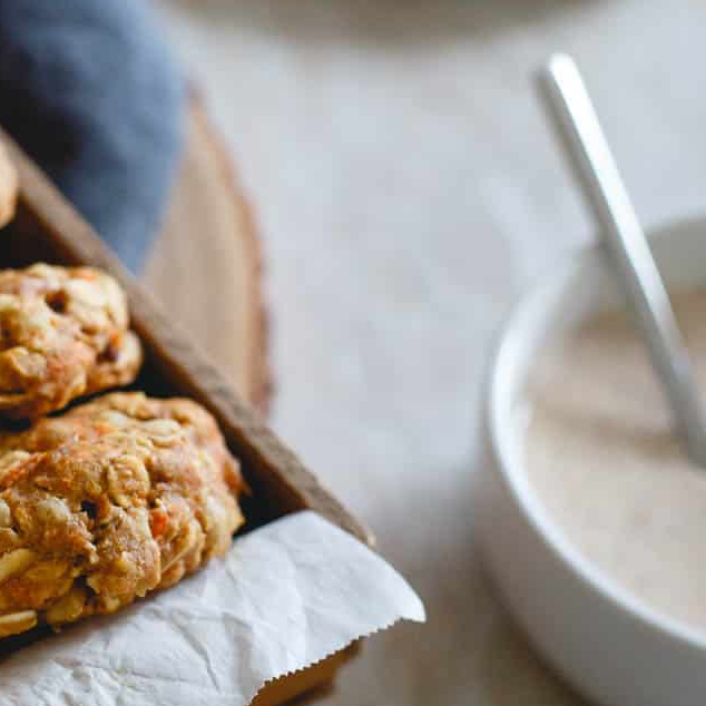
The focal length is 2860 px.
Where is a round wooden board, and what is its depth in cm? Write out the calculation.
Location: (215, 261)
Opposite edges: (192, 103), (254, 403)
Apparent size = sqrt((254 - 192)^2 + (403 - 103)^2) = 306 px
Physical size: about 5.9 cm
Distance from the camera = focal length * physical size / apparent size = 2860 * 5.9 / 306 = 55.1 cm
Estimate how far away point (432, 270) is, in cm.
58.4
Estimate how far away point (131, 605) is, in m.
0.437
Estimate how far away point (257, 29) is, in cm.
62.8
